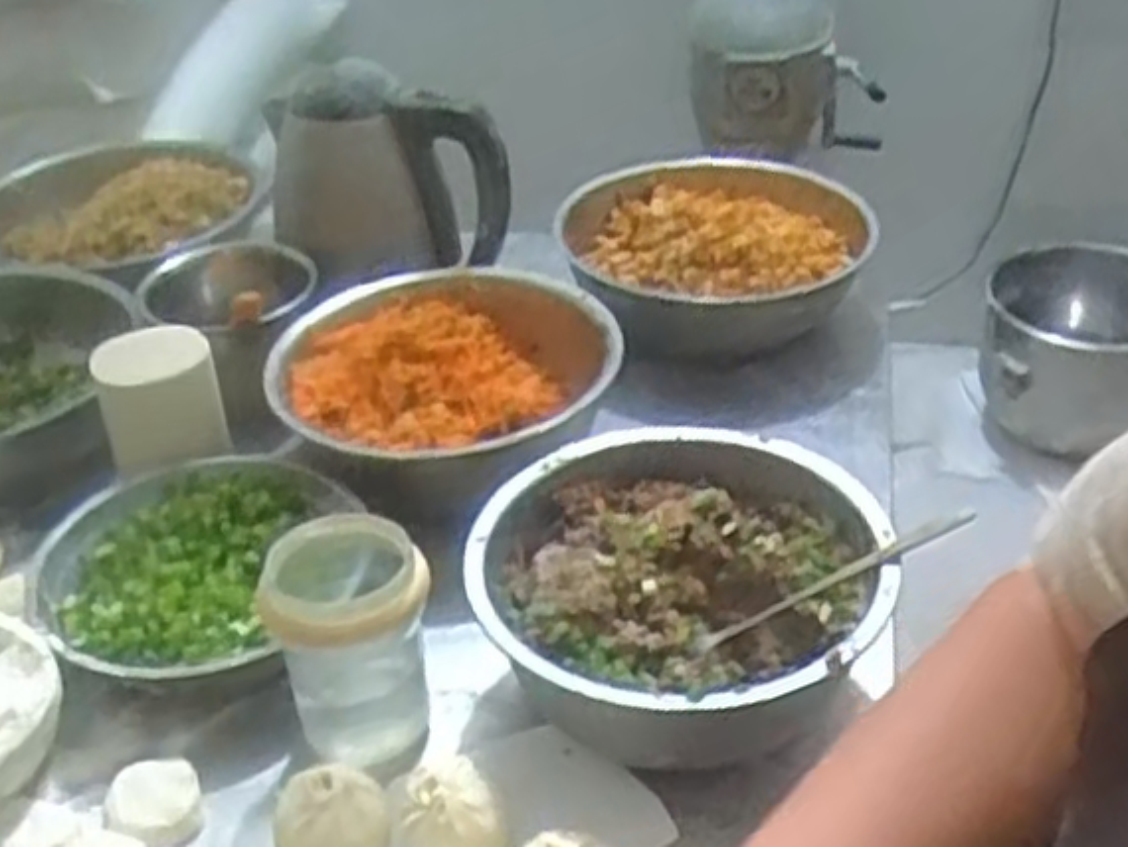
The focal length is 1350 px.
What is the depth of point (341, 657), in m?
0.705
